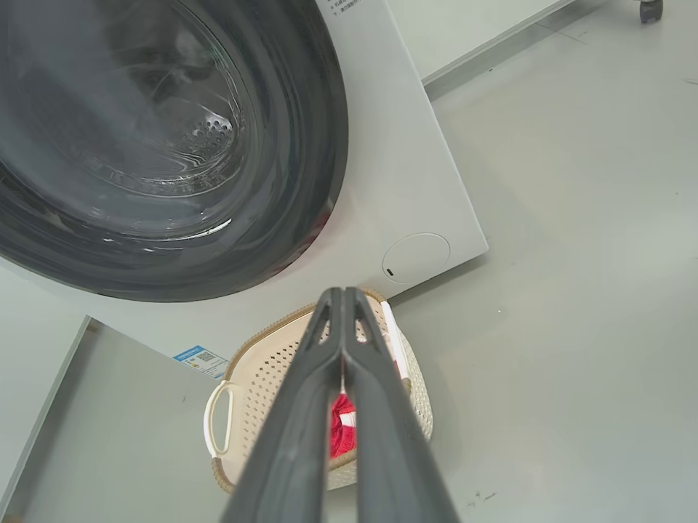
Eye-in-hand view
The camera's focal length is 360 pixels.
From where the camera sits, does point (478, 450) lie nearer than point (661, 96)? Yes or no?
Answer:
Yes.
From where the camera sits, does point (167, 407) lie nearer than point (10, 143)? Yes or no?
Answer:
No.
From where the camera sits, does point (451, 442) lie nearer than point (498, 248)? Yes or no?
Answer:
Yes.
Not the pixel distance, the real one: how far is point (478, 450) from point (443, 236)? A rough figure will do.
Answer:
Straight line: 29 cm.
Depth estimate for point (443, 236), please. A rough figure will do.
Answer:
I'd estimate 53 cm.
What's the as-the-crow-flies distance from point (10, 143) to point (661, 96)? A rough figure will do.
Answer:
Roughly 96 cm in a straight line.
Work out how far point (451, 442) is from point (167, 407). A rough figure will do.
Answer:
It comes to 69 cm.
